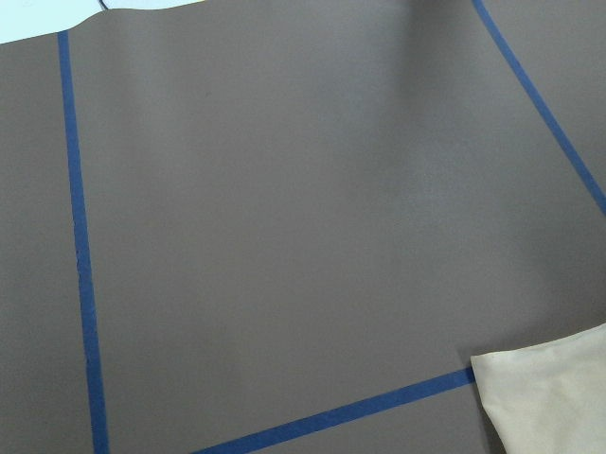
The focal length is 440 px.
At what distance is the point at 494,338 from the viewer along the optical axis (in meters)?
0.306

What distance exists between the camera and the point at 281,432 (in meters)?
0.283

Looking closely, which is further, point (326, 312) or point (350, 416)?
point (326, 312)

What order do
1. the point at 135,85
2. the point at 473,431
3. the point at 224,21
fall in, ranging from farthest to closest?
the point at 224,21, the point at 135,85, the point at 473,431

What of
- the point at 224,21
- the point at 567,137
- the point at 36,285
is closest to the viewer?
the point at 36,285

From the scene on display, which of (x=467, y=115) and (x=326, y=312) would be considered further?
(x=467, y=115)

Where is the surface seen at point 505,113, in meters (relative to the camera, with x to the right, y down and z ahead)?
(0.175, -0.100, 0.381)

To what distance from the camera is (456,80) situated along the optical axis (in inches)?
15.61

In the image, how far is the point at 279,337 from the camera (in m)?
0.307

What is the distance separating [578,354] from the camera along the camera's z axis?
0.299 meters

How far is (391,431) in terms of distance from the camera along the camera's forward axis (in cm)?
28.3

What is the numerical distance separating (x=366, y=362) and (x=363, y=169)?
153mm

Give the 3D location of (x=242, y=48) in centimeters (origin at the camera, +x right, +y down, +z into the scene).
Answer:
(-5.7, -17.0, 41.4)

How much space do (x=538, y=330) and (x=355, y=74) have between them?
260 mm

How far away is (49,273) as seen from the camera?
1.075 ft

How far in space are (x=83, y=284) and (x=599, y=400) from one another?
0.364 meters

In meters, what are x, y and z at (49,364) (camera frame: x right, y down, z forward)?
(-0.174, 0.093, 0.302)

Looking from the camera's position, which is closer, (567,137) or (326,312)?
(326,312)

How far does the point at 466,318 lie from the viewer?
31.2cm

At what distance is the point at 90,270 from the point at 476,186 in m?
0.306

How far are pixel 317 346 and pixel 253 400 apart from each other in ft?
0.182

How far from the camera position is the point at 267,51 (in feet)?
1.353

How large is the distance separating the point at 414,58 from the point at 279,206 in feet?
0.640
